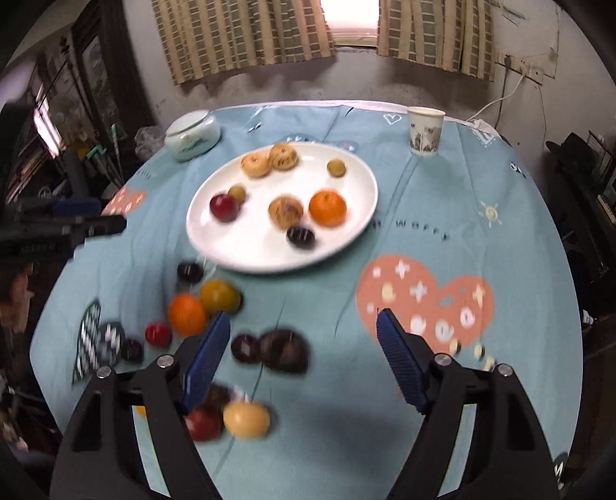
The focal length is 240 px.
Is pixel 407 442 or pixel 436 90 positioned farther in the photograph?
pixel 436 90

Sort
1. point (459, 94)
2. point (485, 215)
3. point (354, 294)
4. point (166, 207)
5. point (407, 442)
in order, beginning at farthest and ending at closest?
1. point (459, 94)
2. point (166, 207)
3. point (485, 215)
4. point (354, 294)
5. point (407, 442)

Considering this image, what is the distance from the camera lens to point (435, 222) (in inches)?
10.50

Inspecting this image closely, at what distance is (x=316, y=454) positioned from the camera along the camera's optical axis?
0.477 feet

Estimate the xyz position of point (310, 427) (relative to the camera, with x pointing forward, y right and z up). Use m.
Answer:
(0.162, 0.004, -0.152)

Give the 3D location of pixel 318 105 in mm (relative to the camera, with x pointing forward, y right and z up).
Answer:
(535, 35, 383)

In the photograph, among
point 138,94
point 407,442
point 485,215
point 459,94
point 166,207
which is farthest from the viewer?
point 138,94

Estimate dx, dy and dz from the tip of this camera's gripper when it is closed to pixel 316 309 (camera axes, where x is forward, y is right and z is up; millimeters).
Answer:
(97, 10, -20)

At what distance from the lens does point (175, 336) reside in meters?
0.224

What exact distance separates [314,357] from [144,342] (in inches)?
7.98

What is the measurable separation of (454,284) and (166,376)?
10.08 inches

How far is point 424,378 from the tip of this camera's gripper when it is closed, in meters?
0.077

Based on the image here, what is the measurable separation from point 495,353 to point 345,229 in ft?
0.718

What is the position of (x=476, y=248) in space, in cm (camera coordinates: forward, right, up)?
(23.1, 20.6, 0.3)

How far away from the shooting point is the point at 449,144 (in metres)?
0.367

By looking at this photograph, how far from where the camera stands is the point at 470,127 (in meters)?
0.400

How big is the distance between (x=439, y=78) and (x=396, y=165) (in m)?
0.777

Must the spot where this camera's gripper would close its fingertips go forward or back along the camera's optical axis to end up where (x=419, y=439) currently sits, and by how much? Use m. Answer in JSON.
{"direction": "back", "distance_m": 0.089}

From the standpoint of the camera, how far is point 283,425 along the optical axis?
16.5 centimetres

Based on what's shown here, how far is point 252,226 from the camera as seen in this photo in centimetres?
29.9

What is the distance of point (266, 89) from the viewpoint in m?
0.965

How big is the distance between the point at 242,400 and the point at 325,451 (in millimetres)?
89

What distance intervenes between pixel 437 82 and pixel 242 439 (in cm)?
119.2

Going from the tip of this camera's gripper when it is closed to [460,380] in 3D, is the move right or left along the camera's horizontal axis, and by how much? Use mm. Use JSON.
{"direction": "right", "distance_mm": 50}

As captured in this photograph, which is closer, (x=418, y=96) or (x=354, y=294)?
(x=354, y=294)

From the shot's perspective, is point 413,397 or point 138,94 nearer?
point 413,397

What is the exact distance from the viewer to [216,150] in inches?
18.05
